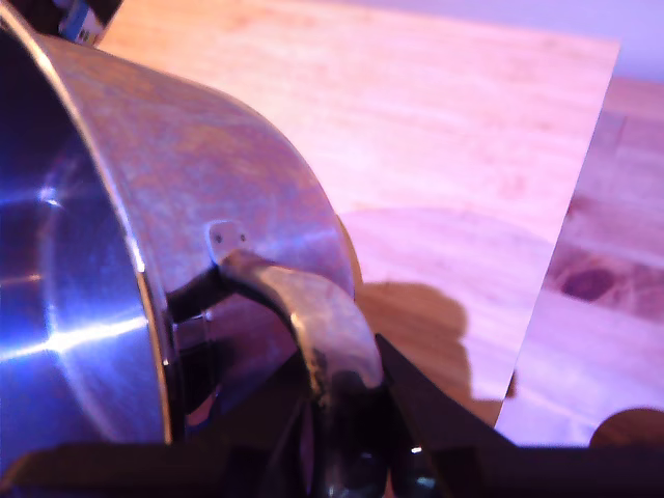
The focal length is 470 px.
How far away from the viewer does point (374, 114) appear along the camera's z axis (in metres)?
0.359

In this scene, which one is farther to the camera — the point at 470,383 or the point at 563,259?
the point at 563,259

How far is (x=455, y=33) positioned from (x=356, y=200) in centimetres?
15.8

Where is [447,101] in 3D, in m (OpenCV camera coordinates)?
(0.080, -0.108, 0.346)

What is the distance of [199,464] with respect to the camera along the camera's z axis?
55 mm

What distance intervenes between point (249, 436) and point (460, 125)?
0.300m

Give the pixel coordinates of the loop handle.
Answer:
(302, 305)

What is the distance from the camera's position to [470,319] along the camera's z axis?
28.2 centimetres

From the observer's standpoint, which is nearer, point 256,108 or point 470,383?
point 470,383

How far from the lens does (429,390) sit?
0.097 metres

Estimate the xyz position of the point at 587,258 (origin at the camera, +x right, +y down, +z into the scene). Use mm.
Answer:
(208, 8, 396)

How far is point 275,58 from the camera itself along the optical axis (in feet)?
1.341

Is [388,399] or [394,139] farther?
[394,139]

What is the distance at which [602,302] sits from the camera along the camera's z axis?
0.380m

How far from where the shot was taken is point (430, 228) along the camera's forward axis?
310 millimetres

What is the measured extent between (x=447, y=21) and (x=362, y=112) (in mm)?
103

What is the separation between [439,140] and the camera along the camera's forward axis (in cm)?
33.5

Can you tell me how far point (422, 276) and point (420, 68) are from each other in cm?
16.9
